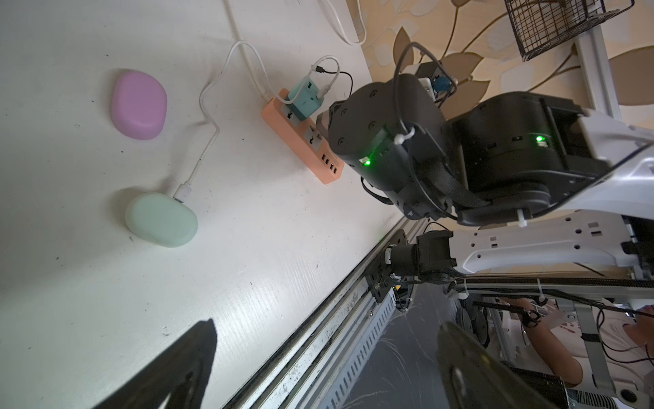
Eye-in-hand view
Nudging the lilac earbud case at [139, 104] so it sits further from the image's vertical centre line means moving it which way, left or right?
left
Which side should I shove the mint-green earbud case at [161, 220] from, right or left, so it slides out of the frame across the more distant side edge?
left
